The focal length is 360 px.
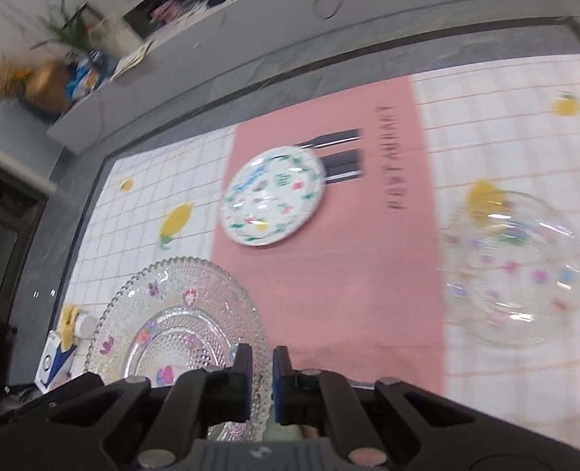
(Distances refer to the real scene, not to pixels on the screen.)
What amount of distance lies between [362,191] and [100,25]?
1.842 m

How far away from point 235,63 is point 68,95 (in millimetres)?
1071

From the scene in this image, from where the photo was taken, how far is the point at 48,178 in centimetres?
212.0

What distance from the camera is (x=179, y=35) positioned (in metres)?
1.360

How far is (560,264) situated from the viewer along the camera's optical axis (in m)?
0.264

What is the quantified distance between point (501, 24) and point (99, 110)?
6.556ft

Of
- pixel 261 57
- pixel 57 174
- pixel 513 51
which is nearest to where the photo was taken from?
pixel 513 51

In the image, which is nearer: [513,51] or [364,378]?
[364,378]

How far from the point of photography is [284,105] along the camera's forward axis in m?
1.221

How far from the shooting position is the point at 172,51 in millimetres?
1433

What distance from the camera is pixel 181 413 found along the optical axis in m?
0.068

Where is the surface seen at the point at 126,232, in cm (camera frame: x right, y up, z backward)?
(-29.7, 1.0, -61.1)

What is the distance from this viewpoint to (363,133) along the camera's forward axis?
44.5 centimetres

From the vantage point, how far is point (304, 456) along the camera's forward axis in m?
0.053

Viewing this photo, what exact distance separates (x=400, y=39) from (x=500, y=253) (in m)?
1.095

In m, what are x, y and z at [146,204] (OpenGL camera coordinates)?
(-0.258, 0.060, -0.617)

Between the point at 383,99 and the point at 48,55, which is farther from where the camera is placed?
the point at 48,55

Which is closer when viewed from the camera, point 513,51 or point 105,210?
point 105,210

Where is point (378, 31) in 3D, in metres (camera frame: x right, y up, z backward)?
(0.342, 0.773, -1.182)

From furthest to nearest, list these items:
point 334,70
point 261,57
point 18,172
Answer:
1. point 18,172
2. point 261,57
3. point 334,70

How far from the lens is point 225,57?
1466 mm

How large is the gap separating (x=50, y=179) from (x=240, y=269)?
2.385 metres

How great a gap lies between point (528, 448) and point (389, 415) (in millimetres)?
34
